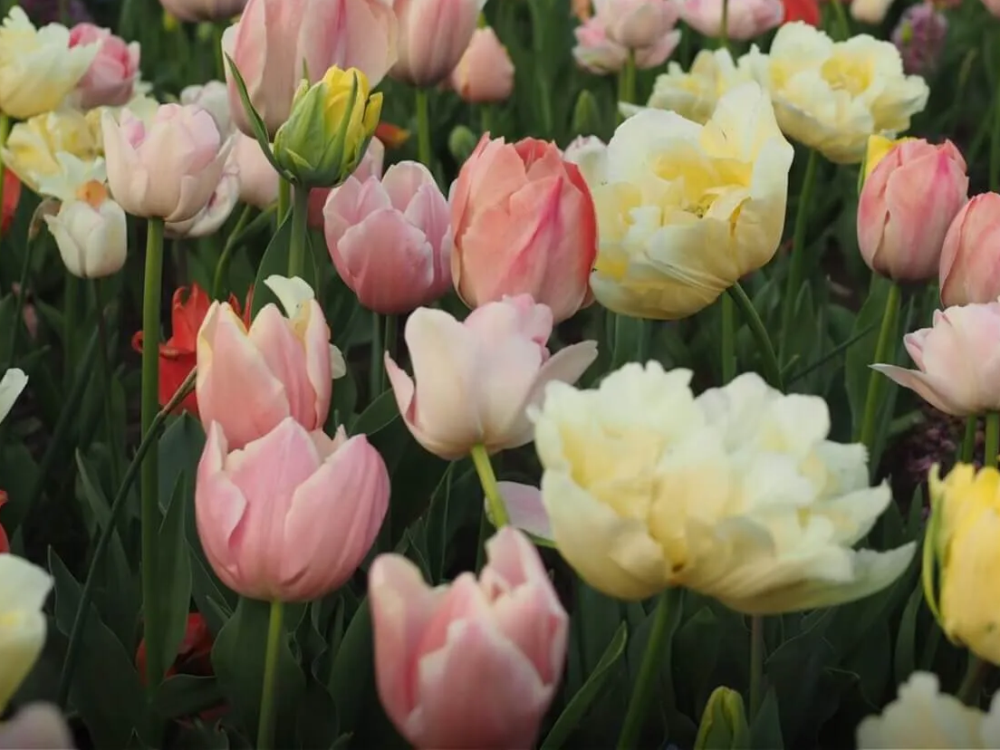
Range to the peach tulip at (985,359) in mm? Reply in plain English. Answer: Its depth is about 1052 mm.
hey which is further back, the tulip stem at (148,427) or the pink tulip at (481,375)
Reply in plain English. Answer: The tulip stem is the farther one.
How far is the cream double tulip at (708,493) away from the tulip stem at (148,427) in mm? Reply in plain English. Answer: Around 358 mm.
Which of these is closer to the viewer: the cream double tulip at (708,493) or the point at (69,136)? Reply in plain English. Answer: The cream double tulip at (708,493) sits closer.
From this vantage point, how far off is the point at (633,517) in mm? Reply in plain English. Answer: Approximately 878 mm.
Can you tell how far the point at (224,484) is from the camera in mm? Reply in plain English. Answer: The point at (224,484) sits about 918 mm away.
